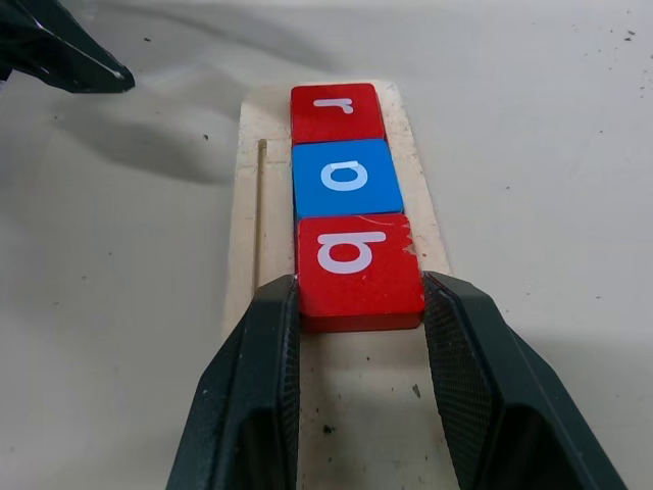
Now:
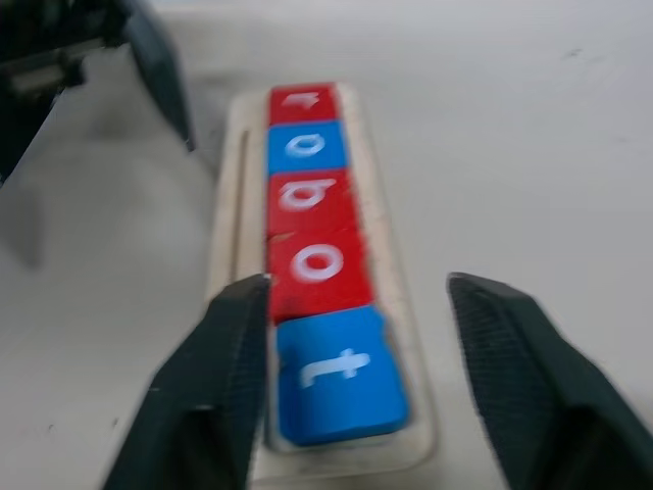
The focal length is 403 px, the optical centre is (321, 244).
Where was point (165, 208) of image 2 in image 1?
[164, 259]
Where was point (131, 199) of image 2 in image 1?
[117, 244]
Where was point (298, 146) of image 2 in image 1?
[333, 176]
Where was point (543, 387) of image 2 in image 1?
on the gripper
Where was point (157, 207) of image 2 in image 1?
[153, 257]
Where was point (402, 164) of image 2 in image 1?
[459, 199]
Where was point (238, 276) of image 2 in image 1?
hidden
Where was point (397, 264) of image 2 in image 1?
hidden
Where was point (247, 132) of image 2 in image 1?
[261, 148]
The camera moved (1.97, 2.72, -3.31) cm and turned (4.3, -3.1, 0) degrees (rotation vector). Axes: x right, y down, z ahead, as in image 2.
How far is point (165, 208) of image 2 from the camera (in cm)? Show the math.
In image 1: (164, 259)
Lens distortion: small
Corrected for the turn = (164, 259) rotated by (-4.3, 3.1, 0) degrees = (188, 289)
Parallax in y = 289 - 208 = 81 px
Pixels from centre = 289 - 244 = 45 px
Depth = (focal length * move down - pixels from centre * move ahead) / parallax = (403 * 2.72 - 45 * (-3.31)) / 81 = (1096.16 - (-148.95)) / 81 = 1245.11 / 81 = 15.4 cm
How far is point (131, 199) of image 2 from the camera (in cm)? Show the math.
In image 1: (117, 244)
Lens distortion: small
Corrected for the turn = (117, 244) rotated by (-4.3, 3.1, 0) degrees = (143, 274)
Parallax in y = 274 - 199 = 75 px
Pixels from centre = 274 - 244 = 30 px
Depth = (focal length * move down - pixels from centre * move ahead) / parallax = (403 * 2.72 - 30 * (-3.31)) / 75 = (1096.16 - (-99.3)) / 75 = 1195.46 / 75 = 15.9 cm
